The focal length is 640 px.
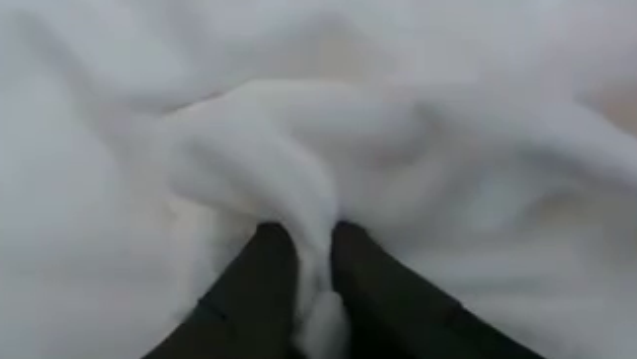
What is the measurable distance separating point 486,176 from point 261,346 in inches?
2.01

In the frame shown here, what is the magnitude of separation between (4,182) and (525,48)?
87 mm

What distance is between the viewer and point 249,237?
10.3 cm

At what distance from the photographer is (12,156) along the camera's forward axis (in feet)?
0.332

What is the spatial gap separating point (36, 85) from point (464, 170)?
72 mm

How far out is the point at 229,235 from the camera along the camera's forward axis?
0.103 metres

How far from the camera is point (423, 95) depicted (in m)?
0.102

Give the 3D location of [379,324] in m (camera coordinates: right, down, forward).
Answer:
(0.006, 0.016, 0.072)

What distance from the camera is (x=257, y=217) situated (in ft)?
0.339

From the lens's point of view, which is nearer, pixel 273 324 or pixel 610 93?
pixel 273 324

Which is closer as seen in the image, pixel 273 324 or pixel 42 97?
pixel 273 324

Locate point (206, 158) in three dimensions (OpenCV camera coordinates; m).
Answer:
(-0.019, -0.003, 0.103)

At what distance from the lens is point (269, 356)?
0.064 m

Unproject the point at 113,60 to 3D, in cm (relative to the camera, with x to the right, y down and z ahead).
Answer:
(-3.5, -2.0, 10.5)

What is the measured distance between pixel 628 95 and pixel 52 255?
0.306ft

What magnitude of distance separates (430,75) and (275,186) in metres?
0.031

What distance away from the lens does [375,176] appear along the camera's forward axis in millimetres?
105

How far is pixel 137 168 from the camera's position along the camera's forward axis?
0.104 meters

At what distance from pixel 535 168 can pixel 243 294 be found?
50mm

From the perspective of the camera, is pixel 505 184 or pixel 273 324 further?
pixel 505 184

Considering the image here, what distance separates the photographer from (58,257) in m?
0.100
